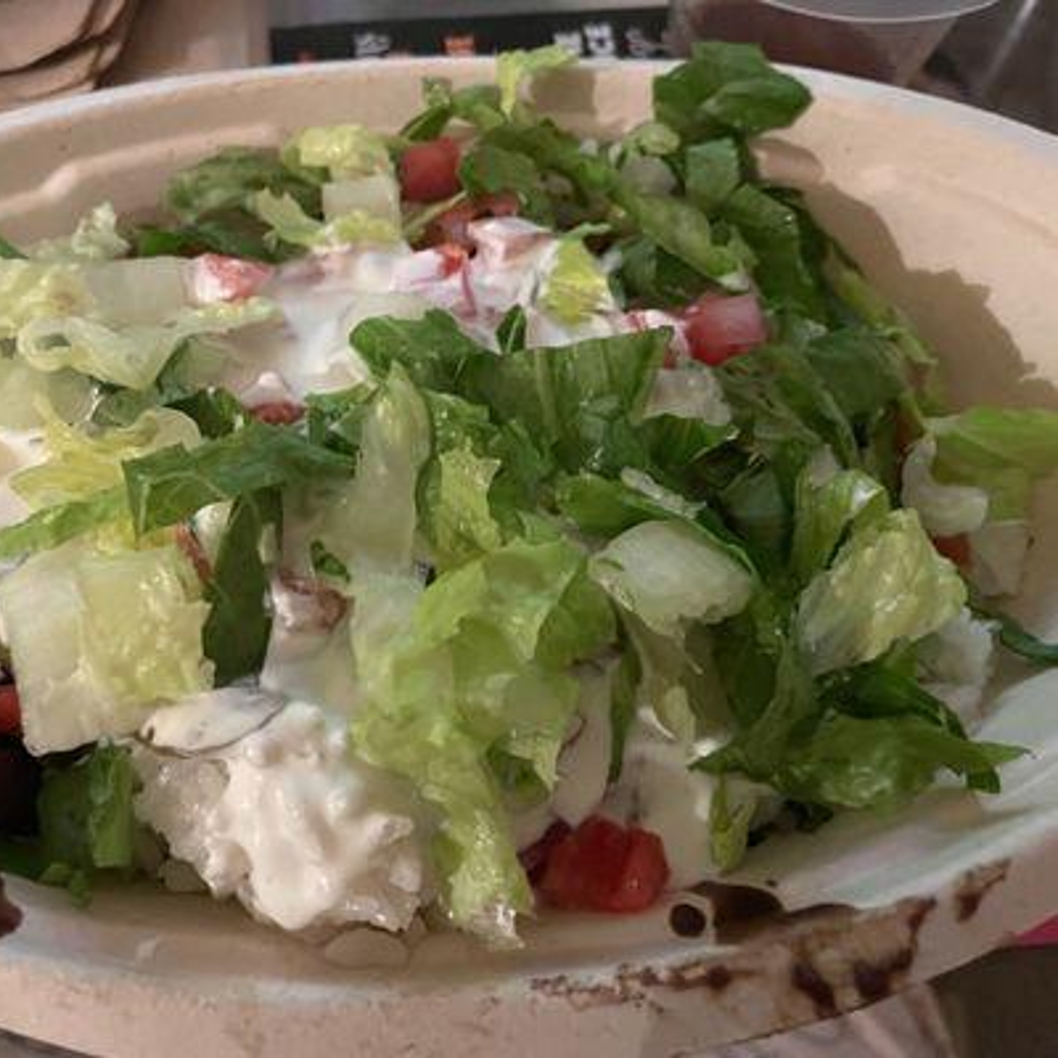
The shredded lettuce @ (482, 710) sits 338 mm from the camera.
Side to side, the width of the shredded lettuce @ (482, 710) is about 31 mm.
